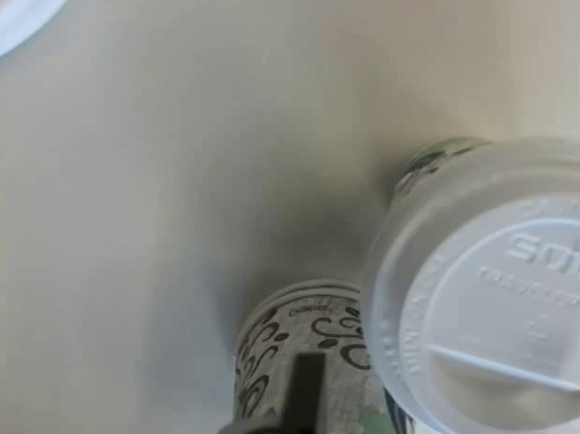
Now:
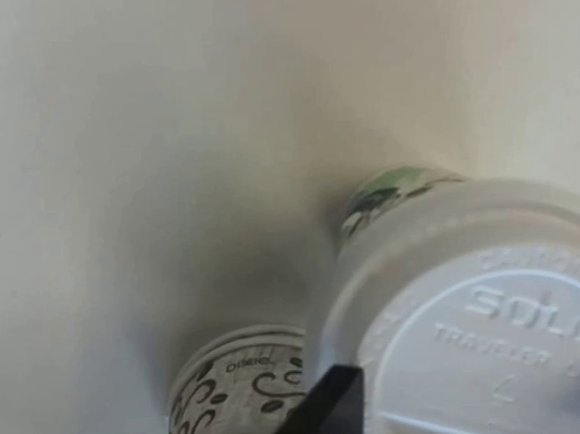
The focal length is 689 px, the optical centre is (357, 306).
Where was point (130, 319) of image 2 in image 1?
[206, 269]
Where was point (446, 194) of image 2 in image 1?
[488, 152]
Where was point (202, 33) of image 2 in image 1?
[281, 16]
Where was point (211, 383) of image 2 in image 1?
[275, 325]
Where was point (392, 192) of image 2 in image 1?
[440, 154]
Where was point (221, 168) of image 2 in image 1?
[291, 136]
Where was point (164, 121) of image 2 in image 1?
[244, 93]
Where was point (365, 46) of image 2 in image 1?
[423, 29]
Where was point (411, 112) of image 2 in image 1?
[463, 90]
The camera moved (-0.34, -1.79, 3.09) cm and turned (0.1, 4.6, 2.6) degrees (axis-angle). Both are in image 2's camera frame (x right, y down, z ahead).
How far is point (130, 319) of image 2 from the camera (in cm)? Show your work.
Match in image 1: (206, 269)
Lens distortion: small
With the camera's turn undone = (206, 269) rotated by (-0.1, -4.6, -2.6) degrees = (145, 278)
Disparity in y = 278 - 319 = -41 px
Pixels from centre = 278 - 306 = -28 px
Depth = (focal length × move down - pixels from centre × move ahead) / disparity = (689 × (-1.79) - (-28) × 3.09) / (-41) = (-1233.31 - (-86.52)) / (-41) = -1146.79 / (-41) = 28.0 cm
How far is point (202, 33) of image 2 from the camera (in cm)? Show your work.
Match in image 1: (281, 16)
Lens distortion: small
With the camera's turn undone = (281, 16) rotated by (-0.1, -4.6, -2.6) degrees = (211, 19)
Disparity in y = 19 - 33 = -14 px
Pixels from centre = 19 - 306 = -287 px
Depth = (focal length × move down - pixels from centre × move ahead) / disparity = (689 × (-1.79) - (-287) × 3.09) / (-14) = (-1233.31 - (-886.83)) / (-14) = -346.48 / (-14) = 24.7 cm
